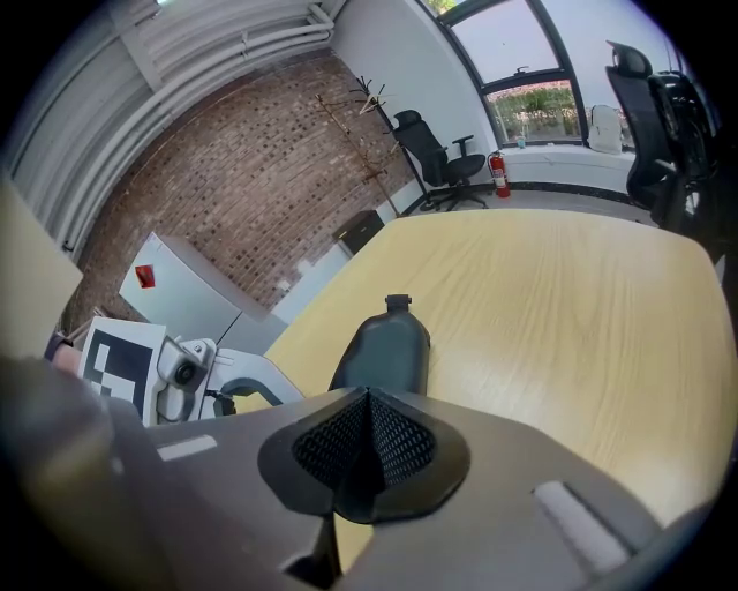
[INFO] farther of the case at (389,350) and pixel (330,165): pixel (330,165)
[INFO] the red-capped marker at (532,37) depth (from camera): not in this picture
